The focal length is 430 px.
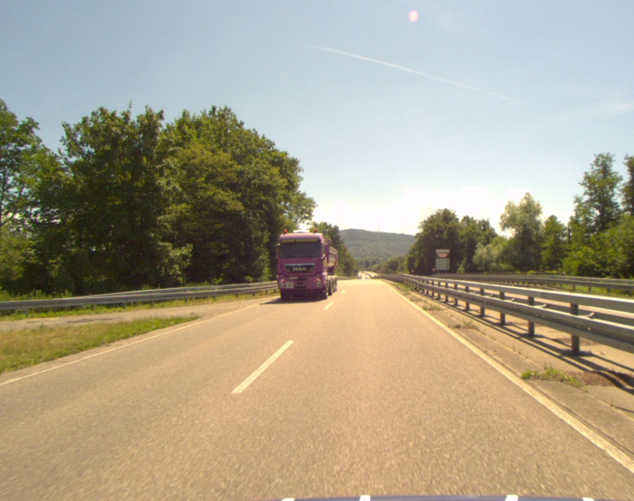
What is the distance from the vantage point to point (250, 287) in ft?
109

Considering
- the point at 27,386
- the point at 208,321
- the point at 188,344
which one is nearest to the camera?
the point at 27,386

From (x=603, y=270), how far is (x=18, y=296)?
35.2 metres

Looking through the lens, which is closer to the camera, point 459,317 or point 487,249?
point 459,317

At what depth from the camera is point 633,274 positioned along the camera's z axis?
26449 millimetres

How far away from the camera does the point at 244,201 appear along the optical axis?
33.1 metres

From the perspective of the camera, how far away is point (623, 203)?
53.8 meters

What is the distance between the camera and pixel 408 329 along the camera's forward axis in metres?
11.6

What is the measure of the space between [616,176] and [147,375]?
6135 centimetres

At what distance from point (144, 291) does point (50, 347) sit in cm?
1322

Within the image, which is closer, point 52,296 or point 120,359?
point 120,359

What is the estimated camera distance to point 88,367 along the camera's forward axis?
8417 millimetres

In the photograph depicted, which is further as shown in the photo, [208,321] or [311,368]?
[208,321]

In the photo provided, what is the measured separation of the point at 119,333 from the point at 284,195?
3275 centimetres

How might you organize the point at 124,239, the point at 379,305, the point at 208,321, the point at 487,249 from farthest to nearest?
the point at 487,249, the point at 124,239, the point at 379,305, the point at 208,321

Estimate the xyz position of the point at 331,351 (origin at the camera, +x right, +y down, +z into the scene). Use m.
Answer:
(0.33, 2.07, 8.81)

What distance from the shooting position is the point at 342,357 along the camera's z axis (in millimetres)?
8154

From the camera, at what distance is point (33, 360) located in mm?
9113

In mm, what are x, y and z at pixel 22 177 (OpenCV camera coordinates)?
(-29719, -7241, 49057)

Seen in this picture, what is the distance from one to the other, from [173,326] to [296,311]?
5.39 metres

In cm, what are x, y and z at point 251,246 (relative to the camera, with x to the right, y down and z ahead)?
(-462, -21, 3339)

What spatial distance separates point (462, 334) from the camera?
10.2m

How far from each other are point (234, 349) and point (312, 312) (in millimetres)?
7983
